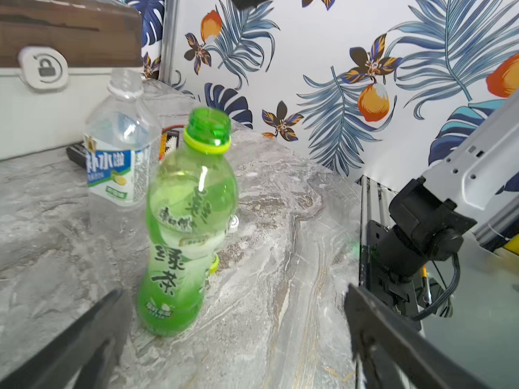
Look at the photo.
Question: I need the distance between the fingertips and the green bottle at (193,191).
(1) 7.9 cm
(2) 4.2 cm
Answer: (1)

Question: In the wrist camera, up or down from the end effector centerline, how far is the yellow-green cap at (208,125)?
(1) up by 4.4 cm
(2) down by 4.4 cm
Answer: (1)

Question: Estimate the left/right move needed to align the gripper with the yellow-green cap at (208,125).
(1) left by 2.1 cm
(2) right by 2.1 cm
Answer: (1)

